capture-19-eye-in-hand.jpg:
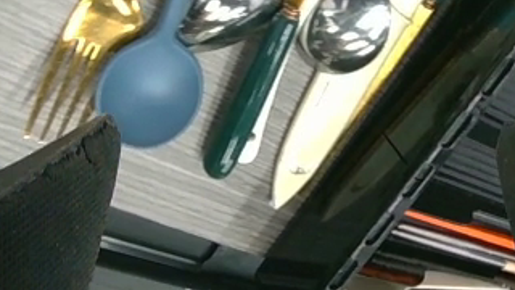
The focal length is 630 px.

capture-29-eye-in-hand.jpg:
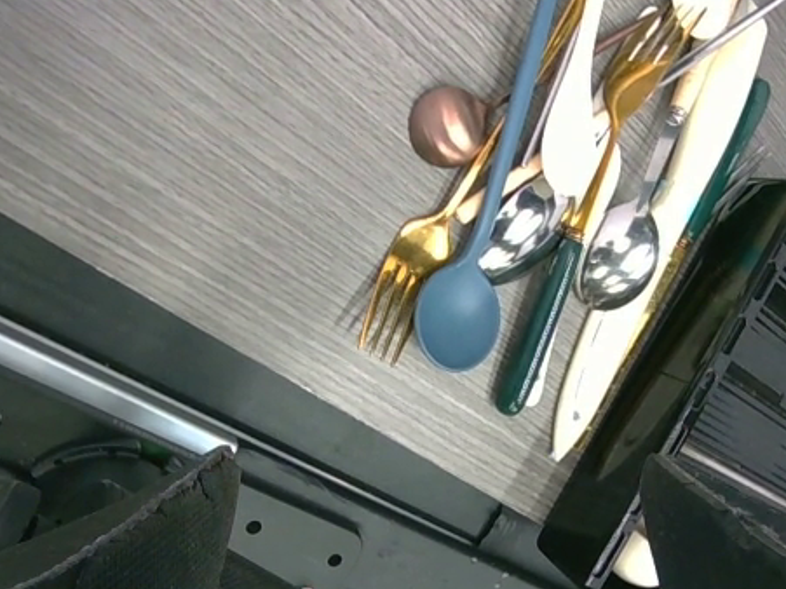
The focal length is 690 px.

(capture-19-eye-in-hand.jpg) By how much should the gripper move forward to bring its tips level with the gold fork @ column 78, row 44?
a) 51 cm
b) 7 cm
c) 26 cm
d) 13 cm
b

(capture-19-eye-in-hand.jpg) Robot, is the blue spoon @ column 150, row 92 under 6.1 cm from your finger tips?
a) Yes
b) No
b

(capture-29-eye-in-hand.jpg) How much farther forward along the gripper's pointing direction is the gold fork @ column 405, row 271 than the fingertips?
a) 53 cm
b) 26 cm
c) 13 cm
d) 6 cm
c

